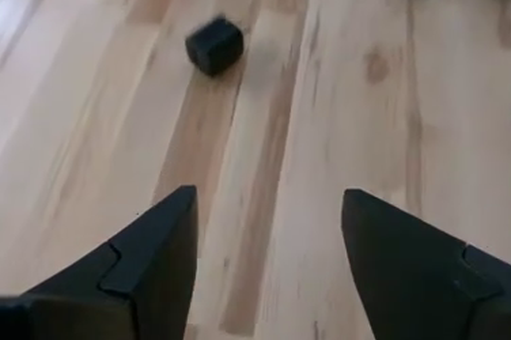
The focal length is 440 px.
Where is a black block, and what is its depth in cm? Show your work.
Pixel: (215, 44)
Opposite edges: (193, 65), (238, 27)
Size in the image = sqrt((238 - 193)^2 + (65 - 27)^2) = 59 px
Actual size: about 4.8 cm
Depth = focal length * actual size / size in the image = 440 * 4.8 / 59 = 35.8 cm
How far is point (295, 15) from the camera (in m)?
0.405
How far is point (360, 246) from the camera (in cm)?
9.3
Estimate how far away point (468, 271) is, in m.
0.065
